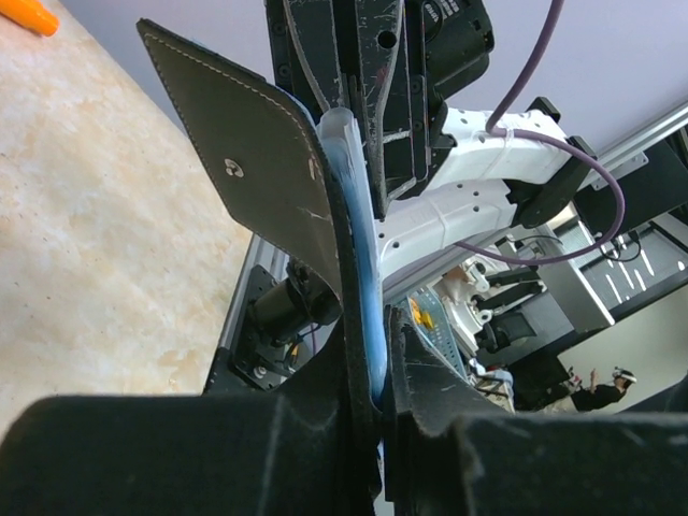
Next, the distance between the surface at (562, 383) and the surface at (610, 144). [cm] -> 388 cm
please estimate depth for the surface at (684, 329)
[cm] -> 410 cm
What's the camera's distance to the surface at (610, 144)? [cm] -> 79 cm
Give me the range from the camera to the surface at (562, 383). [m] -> 4.09 m
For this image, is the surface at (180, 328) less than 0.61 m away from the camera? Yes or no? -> yes
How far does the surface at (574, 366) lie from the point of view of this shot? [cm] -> 425 cm
